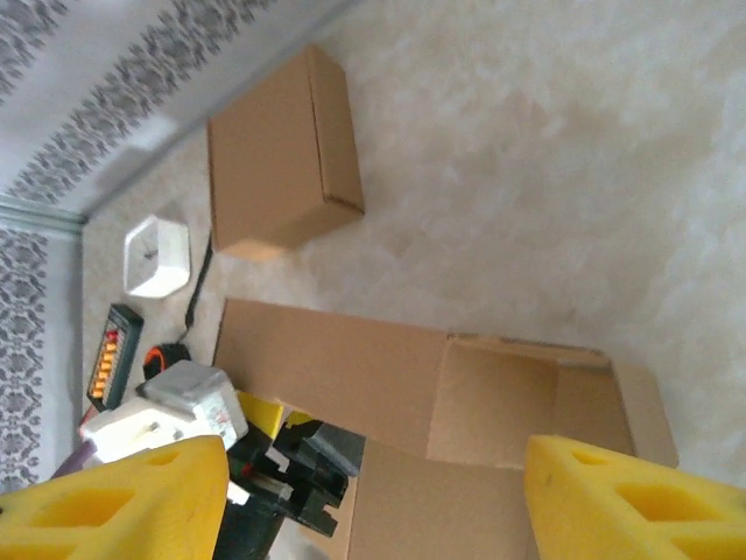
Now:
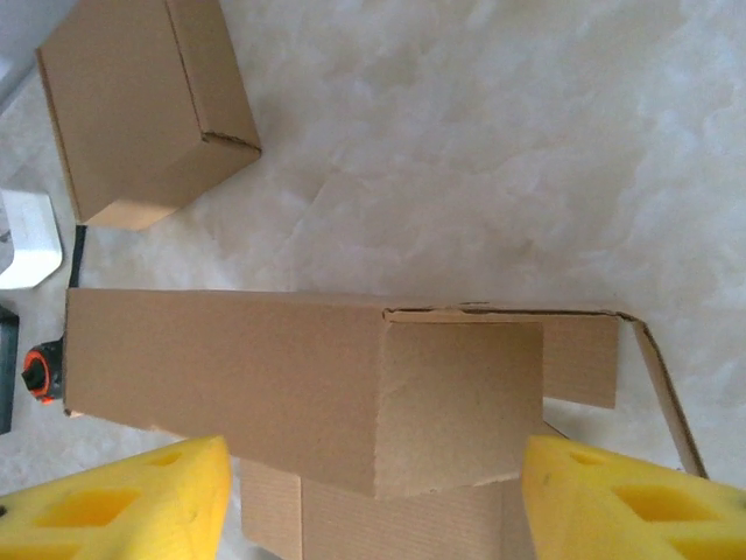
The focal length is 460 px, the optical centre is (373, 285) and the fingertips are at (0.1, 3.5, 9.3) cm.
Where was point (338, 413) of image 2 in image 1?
[409, 398]
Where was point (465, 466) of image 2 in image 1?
[491, 451]
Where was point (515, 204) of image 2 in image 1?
[565, 278]
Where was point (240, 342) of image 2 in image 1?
[347, 346]
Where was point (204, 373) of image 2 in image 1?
[321, 364]
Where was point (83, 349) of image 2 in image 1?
[230, 341]
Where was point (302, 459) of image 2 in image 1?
[380, 427]
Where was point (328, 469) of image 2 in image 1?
[396, 436]
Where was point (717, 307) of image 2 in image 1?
[729, 383]
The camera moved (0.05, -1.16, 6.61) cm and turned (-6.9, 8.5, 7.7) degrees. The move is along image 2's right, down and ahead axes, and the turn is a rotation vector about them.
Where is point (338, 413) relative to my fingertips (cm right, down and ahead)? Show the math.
In image 1: (409, 398)
Lens distortion: small
Without the rotation = (409, 398) rotated by (6.9, -8.5, -7.7) degrees = (352, 339)
Parallax in y = 339 - 413 = -74 px
Pixels from centre = 339 - 285 = 54 px
Depth = (focal length * move down - pixels from centre * move ahead) / parallax = (460 * (-1.16) - 54 * 6.61) / (-74) = (-533.6 - 356.94) / (-74) = -890.54 / (-74) = 12.0 cm
Right of the camera = (x - centre x) * depth / focal length = (338 - 373) * 12.0 / 460 = -0.9 cm
Down from the camera = (y - centre y) * depth / focal length = (413 - 285) * 12.0 / 460 = 3.3 cm
From the fingertips = (right, down, depth) - fingertips = (-0.9, 3.3, 12.0) - (0.1, 3.5, 9.3) = (-1.0, -0.2, 2.7) cm
Would closing now pinch that exact spot? no
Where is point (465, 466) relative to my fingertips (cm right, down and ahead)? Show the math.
In image 1: (491, 451)
Lens distortion: small
Without the rotation = (491, 451) rotated by (6.9, -8.5, -7.7) degrees = (434, 375)
Parallax in y = 375 - 466 = -91 px
Pixels from centre = 375 - 285 = 90 px
Depth = (focal length * move down - pixels from centre * move ahead) / parallax = (460 * (-1.16) - 90 * 6.61) / (-91) = (-533.6 - 594.9) / (-91) = -1128.5 / (-91) = 12.4 cm
Right of the camera = (x - centre x) * depth / focal length = (465 - 373) * 12.4 / 460 = 2.5 cm
Down from the camera = (y - centre y) * depth / focal length = (466 - 285) * 12.4 / 460 = 4.9 cm
From the fingertips = (right, down, depth) - fingertips = (2.5, 4.9, 12.4) - (0.1, 3.5, 9.3) = (2.4, 1.4, 3.1) cm
Would closing now pinch that exact spot? no
